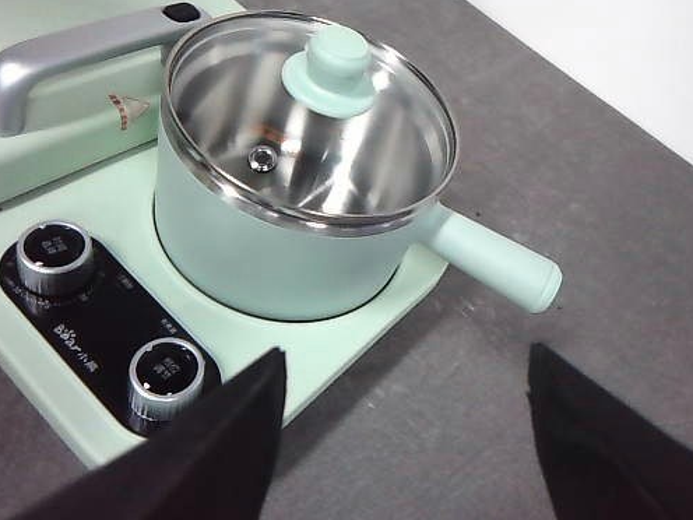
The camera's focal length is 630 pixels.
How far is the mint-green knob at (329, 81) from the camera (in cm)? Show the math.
Physical size ~ 4.3 cm
Opposite edges: (305, 105), (368, 45)
Size in the image = sqrt((368 - 305)**2 + (105 - 45)**2) = 87 px
Depth = focal length * physical size / size in the image = 630 * 4.3 / 87 = 31.1 cm
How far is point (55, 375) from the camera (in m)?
0.291
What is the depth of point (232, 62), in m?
0.353
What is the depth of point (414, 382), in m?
0.417
